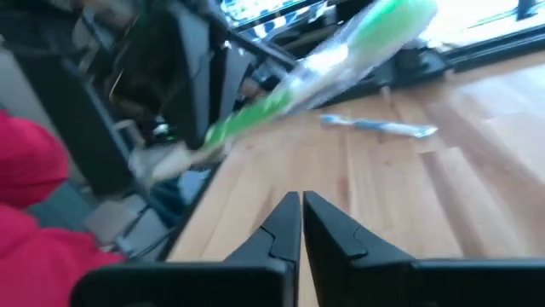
Is the point at (485, 102) in excess of 77cm from the lens?
a: Yes b: No
-> b
How far from the camera would you say the point at (211, 181) is?
a: 89.3cm b: 170.7cm c: 326.2cm d: 46.7cm
-> d
the depth at the point at (351, 148)?
a: 60.8cm b: 40.4cm
-> b
Distance from camera: which is greater, the point at (148, 56) or the point at (472, 185)?
a: the point at (472, 185) b: the point at (148, 56)
-> a
From this vantage point, how far off is the point at (61, 24)?
a: 5.9cm b: 9.7cm c: 15.8cm
-> c
From where this photo was taken, how far away is the point at (74, 240)?
a: 119.3cm b: 55.6cm c: 25.9cm d: 12.1cm
-> b
